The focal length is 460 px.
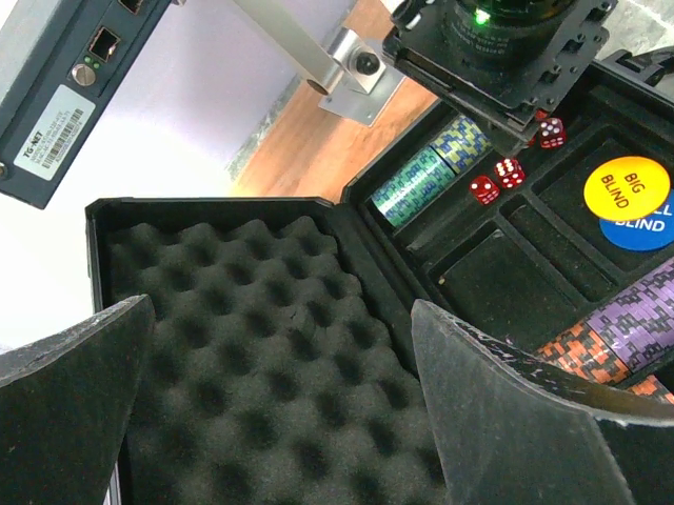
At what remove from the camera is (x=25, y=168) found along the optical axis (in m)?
0.229

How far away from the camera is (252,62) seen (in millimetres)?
604

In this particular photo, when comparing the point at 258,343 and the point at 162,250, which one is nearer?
the point at 258,343

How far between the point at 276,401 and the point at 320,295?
4.09 inches

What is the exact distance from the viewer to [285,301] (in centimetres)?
34.5

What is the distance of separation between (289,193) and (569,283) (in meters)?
0.318

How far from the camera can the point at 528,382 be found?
0.083 meters

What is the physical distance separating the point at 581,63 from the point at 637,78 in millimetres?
107

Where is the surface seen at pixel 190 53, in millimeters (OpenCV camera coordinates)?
(-185, -251, 557)

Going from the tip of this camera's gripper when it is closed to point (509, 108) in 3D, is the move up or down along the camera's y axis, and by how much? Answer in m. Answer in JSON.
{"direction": "up", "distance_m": 0.092}

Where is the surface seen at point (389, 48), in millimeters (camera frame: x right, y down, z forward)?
(29, -114, 258)

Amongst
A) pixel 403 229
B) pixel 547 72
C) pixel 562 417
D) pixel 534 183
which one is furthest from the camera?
pixel 403 229

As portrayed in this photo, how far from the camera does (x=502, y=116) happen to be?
0.259m

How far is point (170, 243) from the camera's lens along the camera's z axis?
13.95 inches

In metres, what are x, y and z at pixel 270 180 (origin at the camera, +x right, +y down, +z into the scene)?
(-0.085, -0.090, 0.568)

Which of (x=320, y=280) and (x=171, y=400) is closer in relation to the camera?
(x=171, y=400)

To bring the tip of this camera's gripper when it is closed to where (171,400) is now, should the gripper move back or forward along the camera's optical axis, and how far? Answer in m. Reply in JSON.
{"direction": "forward", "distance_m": 0.104}

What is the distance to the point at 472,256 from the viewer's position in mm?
383

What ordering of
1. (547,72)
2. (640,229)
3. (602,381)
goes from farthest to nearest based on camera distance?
1. (640,229)
2. (602,381)
3. (547,72)

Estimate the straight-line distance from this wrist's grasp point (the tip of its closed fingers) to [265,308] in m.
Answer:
0.188

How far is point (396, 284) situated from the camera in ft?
1.180

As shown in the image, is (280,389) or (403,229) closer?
(280,389)

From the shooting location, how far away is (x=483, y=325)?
0.359 m

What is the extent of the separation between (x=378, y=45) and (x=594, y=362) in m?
0.415

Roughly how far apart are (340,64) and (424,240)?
0.212 meters

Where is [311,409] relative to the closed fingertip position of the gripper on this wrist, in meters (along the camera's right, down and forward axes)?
(0.003, 0.078, 0.129)

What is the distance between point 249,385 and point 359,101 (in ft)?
1.178
